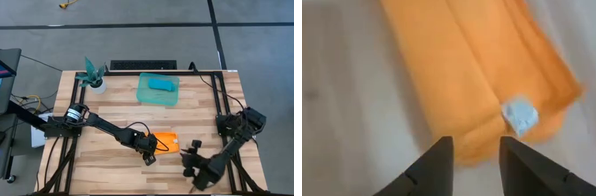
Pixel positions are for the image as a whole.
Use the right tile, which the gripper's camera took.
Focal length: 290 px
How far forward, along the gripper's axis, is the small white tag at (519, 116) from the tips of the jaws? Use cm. 7.5
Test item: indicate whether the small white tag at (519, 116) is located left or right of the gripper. right
